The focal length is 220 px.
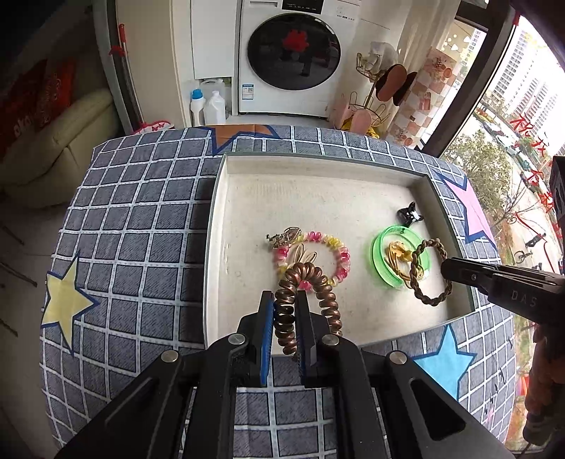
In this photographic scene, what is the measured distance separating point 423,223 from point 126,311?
382 millimetres

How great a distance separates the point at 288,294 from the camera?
120 mm

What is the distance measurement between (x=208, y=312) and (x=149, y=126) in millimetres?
1063

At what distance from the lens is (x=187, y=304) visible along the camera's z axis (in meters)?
0.186

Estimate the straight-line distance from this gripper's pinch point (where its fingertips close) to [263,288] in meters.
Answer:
0.072

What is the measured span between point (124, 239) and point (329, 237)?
23.4 cm

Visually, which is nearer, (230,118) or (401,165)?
(401,165)

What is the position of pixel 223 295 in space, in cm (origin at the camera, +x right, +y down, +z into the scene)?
(-5.6, 5.0, 19.2)

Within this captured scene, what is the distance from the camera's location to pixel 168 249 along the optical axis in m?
0.208

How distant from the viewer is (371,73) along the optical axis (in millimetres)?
837

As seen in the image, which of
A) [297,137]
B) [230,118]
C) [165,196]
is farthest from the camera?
[230,118]

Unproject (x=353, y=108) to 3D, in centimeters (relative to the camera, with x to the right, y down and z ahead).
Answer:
(39.5, -76.4, 104.6)

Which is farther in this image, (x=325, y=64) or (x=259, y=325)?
(x=325, y=64)

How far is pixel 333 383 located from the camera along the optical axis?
61 mm

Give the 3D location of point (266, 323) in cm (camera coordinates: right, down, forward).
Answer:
(-0.8, 3.3, 8.4)

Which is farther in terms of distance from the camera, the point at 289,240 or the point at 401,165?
the point at 401,165

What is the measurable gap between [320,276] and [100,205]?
0.300 meters

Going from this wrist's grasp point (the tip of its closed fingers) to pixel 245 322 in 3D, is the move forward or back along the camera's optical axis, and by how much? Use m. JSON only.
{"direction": "back", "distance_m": 0.042}

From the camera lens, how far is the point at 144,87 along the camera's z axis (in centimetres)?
63.0

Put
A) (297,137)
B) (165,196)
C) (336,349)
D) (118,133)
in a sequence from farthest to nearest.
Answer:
(118,133), (297,137), (165,196), (336,349)

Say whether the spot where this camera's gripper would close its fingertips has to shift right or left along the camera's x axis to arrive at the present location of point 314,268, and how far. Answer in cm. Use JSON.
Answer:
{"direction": "right", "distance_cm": 1.8}

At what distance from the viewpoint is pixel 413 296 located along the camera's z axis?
212mm

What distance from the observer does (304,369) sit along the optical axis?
0.208ft

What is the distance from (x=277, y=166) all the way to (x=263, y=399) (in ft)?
0.825

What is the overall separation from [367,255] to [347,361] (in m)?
0.183

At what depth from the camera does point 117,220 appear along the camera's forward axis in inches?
8.45

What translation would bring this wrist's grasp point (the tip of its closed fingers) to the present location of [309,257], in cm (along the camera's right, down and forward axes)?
(2.5, -1.9, 8.6)
